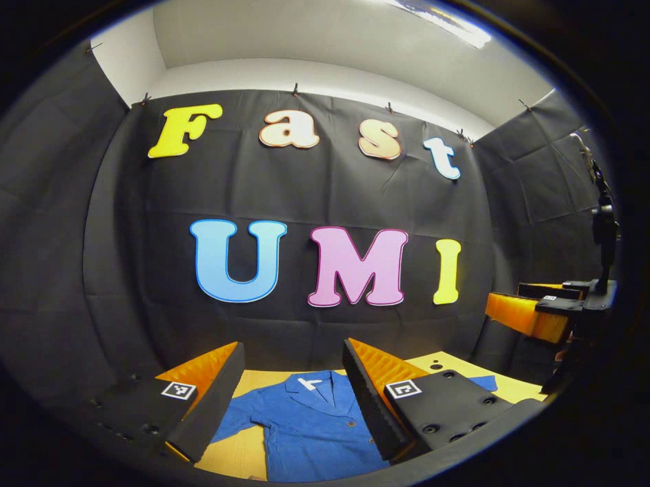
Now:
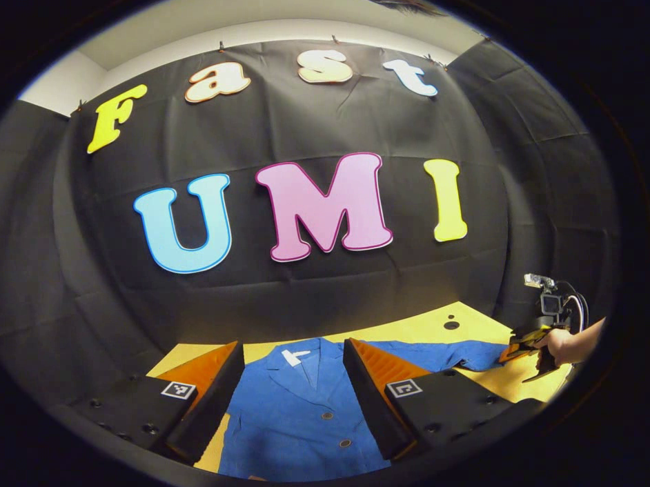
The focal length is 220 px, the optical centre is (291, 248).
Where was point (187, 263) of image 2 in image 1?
[230, 293]
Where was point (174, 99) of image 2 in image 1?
[249, 135]
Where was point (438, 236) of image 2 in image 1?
[436, 300]
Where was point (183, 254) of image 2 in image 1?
[229, 284]
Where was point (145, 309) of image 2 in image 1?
[166, 325]
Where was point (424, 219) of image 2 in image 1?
[428, 285]
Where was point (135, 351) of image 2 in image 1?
[139, 361]
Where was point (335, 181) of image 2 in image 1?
[371, 249]
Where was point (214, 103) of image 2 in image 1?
[284, 152]
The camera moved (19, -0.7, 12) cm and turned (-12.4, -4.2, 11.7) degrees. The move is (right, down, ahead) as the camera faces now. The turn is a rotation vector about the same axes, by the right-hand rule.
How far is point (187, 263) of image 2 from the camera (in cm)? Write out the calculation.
Same point in image 1: (230, 293)
Lens distortion: too large to triangulate
Depth ≈ 63.5 cm
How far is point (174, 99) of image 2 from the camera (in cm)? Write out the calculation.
Same point in image 1: (249, 135)
Lens distortion: too large to triangulate
Depth ≈ 52.5 cm
